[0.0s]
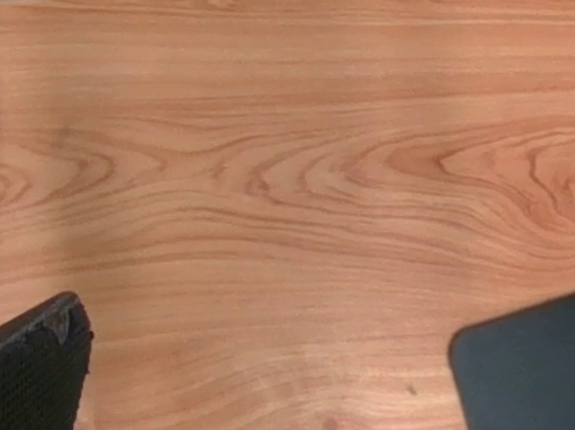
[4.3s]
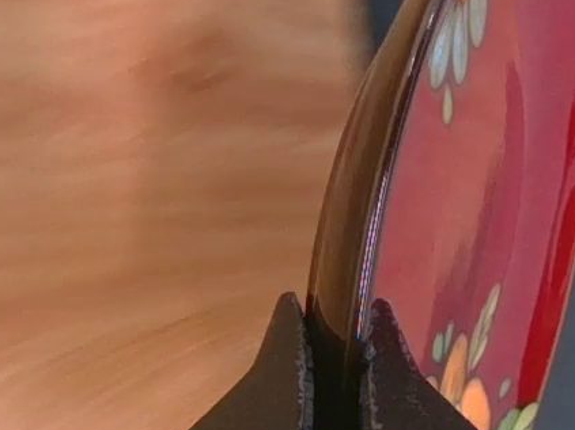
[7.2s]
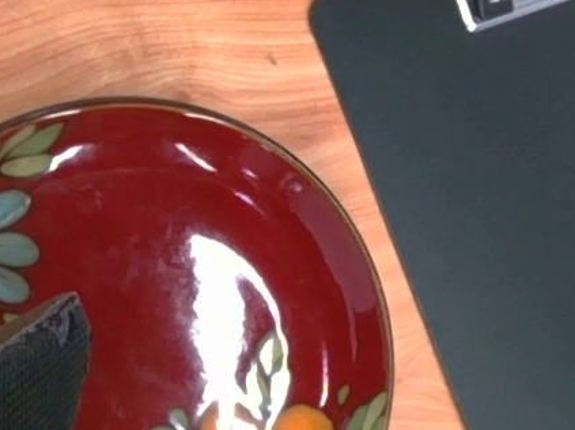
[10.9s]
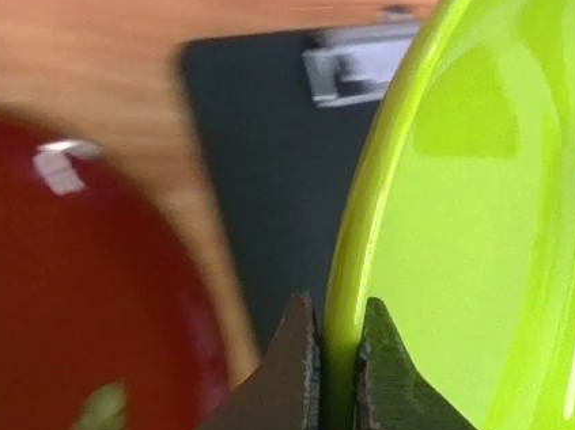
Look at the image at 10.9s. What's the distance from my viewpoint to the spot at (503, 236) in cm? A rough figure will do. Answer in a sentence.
From the lens, the spot at (503, 236) is about 20 cm away.
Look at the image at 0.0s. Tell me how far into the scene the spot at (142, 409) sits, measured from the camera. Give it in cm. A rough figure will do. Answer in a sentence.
The image puts the spot at (142, 409) at a depth of 32 cm.
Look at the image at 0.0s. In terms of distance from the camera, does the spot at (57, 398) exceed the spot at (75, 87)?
no
